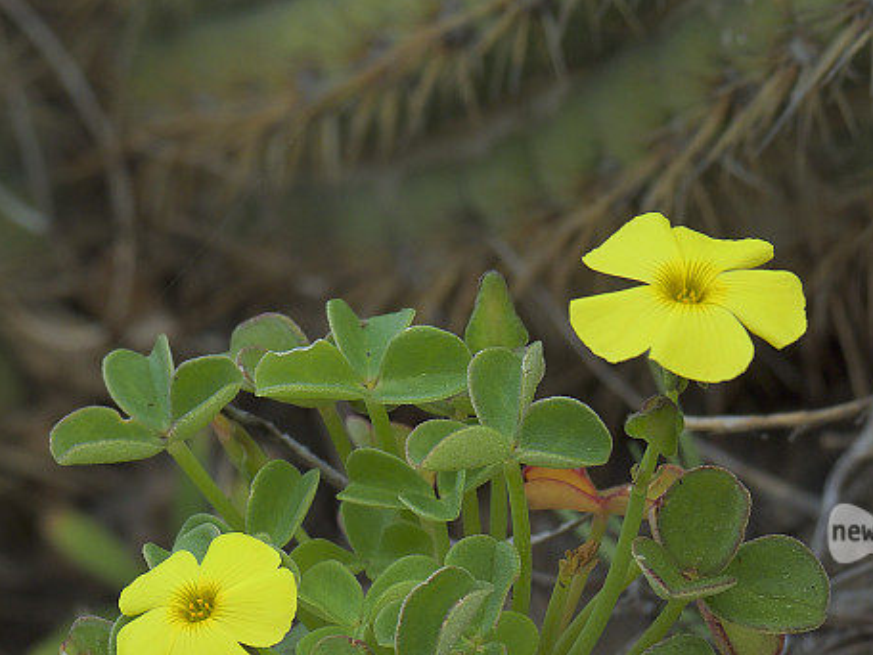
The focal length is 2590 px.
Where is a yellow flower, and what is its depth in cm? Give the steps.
Pixel: (688, 299)
Edges: (573, 299), (805, 311)
Size in the image = sqrt((805 - 573)**2 + (311 - 299)**2) = 232 px
Physical size ~ 2.3 cm
Distance from the camera = focal length * physical size / size in the image = 2590 * 2.3 / 232 = 25.7 cm
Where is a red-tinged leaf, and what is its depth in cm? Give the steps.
Pixel: (586, 491)
Edges: (525, 493), (671, 487)
Size in the image = sqrt((671 - 525)**2 + (493 - 487)**2) = 146 px
Physical size ~ 1.6 cm
Distance from the camera = focal length * physical size / size in the image = 2590 * 1.6 / 146 = 28.4 cm
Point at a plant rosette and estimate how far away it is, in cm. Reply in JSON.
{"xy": [427, 598], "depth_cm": 25.2}
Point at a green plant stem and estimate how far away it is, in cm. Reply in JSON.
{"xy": [594, 608], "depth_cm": 27.1}
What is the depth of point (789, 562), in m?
0.266
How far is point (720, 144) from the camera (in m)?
0.348
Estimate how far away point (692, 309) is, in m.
0.256
